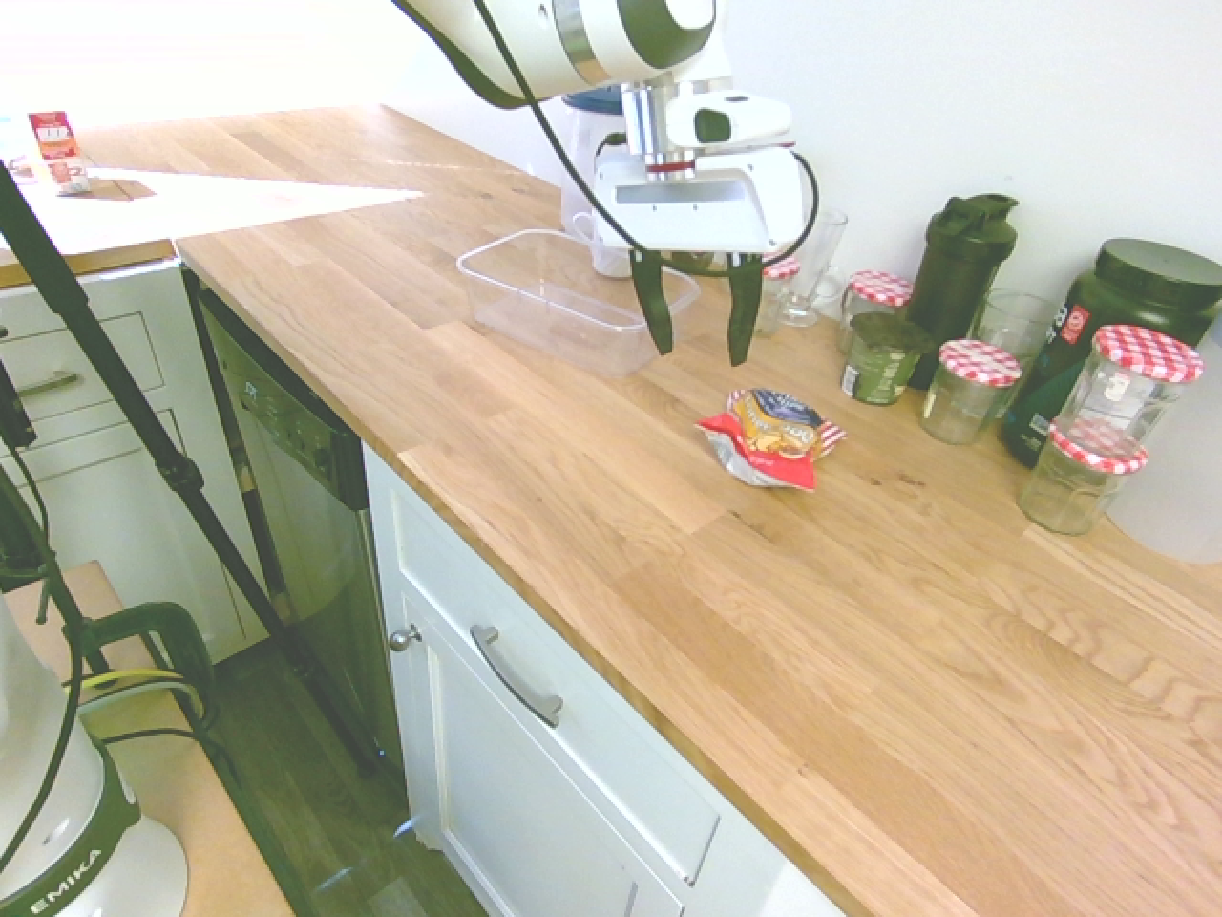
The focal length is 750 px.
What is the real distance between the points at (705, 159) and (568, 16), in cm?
14.3
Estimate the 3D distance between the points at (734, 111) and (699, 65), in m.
0.047
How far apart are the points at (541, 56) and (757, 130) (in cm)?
15.6
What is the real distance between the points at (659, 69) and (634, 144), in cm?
9.5
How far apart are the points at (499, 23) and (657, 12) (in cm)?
10.9
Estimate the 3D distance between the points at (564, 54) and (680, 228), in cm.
17.0
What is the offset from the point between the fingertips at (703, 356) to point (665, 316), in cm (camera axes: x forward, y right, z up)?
1.4, -3.3, 3.8
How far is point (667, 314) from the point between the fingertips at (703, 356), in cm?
5.3
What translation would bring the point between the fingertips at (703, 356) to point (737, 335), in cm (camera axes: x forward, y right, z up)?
-5.2, 2.2, 1.0
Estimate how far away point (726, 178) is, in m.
0.569
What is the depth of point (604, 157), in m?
0.667
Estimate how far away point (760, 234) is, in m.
0.561
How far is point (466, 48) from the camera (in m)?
0.508
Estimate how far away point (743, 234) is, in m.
0.572
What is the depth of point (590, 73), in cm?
49.9
